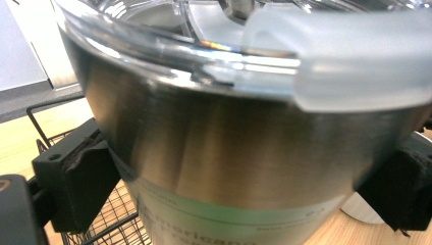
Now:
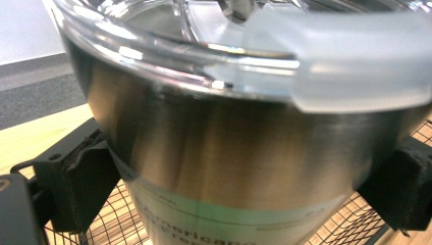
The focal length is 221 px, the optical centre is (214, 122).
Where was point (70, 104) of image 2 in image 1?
hidden
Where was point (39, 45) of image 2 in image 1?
[19, 75]
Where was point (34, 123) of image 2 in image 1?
[26, 118]
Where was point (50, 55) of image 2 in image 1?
[30, 84]
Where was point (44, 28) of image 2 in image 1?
[24, 58]
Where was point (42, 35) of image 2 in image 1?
[22, 65]
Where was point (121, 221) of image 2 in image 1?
hidden
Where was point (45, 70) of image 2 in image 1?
[25, 99]
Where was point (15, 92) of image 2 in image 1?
out of view
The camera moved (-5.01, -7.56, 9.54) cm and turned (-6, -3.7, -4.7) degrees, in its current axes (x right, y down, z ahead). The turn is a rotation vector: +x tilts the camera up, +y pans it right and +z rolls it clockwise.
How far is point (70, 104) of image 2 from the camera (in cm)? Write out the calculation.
Same point in image 1: hidden, so can't triangulate
Estimated depth ≈ 119.8 cm
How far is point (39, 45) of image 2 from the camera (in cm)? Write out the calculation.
Same point in image 1: (19, 75)
Lens distortion: small
Without the rotation = (19, 75) rotated by (6, 3.7, 4.7) degrees = (43, 38)
Shift in y = 38 - 45 = -7 px, too small to triangulate
Estimated depth ≈ 132.7 cm
